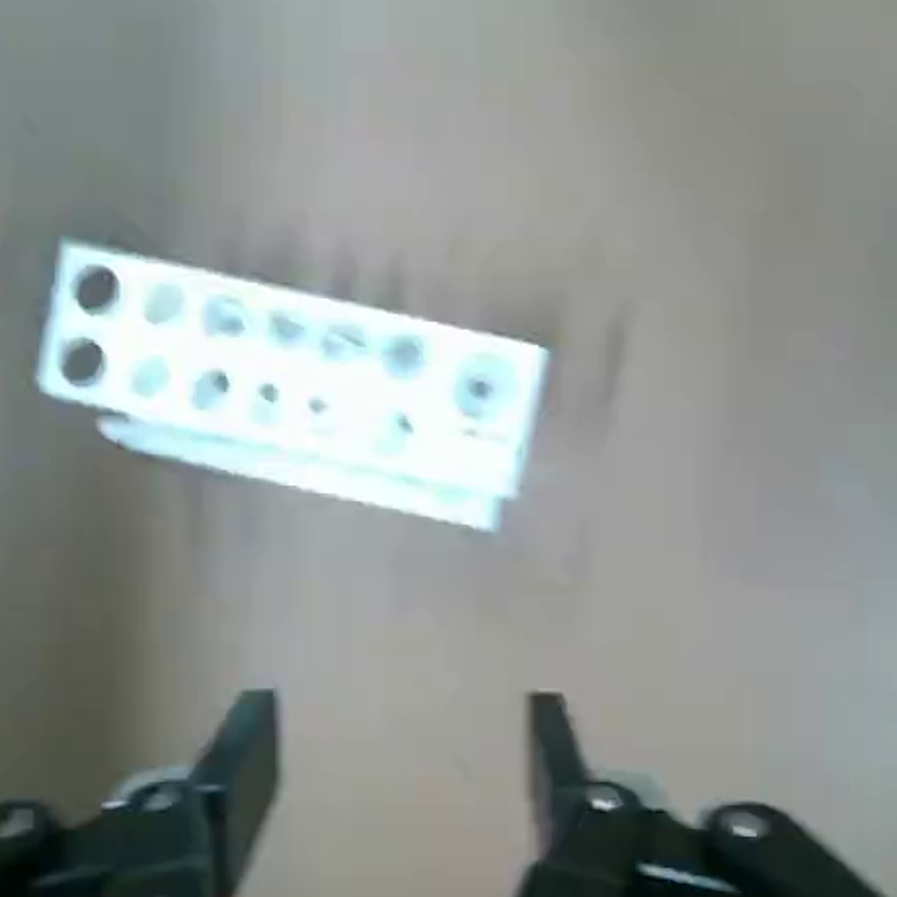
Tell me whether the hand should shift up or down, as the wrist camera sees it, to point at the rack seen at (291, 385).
up

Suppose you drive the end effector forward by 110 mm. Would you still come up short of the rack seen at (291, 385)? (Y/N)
Y

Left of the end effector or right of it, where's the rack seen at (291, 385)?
left

